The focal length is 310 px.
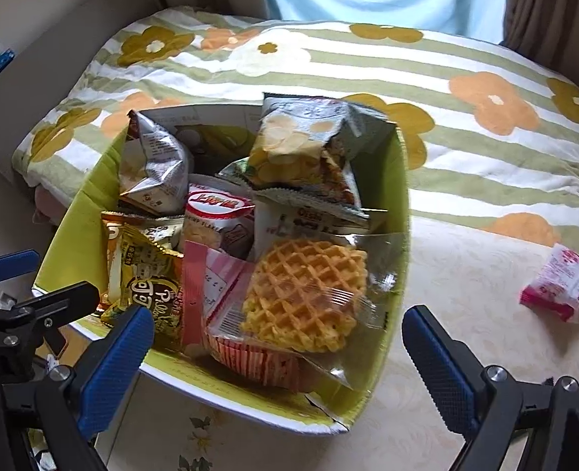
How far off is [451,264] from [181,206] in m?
0.31

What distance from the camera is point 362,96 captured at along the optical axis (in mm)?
723

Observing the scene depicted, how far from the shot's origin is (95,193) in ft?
0.94

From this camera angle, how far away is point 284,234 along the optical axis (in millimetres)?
251

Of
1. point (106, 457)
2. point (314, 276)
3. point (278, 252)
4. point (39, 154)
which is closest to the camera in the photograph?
point (314, 276)

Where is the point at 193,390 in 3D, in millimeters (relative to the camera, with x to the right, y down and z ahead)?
(-59, 98, 167)

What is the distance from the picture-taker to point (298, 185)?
8.49 inches

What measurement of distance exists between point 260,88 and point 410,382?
81.1cm

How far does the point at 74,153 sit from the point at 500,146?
42.55 inches

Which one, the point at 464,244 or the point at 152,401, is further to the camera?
the point at 464,244

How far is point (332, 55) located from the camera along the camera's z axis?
829 millimetres

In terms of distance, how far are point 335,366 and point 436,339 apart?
0.09 meters

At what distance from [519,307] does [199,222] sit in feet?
1.18

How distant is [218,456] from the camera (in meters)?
0.24

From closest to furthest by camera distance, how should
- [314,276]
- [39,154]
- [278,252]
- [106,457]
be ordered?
[314,276] < [278,252] < [106,457] < [39,154]

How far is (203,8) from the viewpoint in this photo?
112.8 centimetres

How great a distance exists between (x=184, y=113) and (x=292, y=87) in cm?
55.5

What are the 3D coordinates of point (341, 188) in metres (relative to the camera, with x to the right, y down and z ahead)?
(0.036, -0.033, 0.207)

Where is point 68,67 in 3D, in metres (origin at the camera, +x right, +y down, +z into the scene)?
(-0.853, -0.647, 0.808)

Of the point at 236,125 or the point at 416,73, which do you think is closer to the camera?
the point at 236,125

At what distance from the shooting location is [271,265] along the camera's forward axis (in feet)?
0.71

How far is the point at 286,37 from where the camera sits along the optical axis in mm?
895

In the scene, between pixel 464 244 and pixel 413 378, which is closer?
pixel 413 378
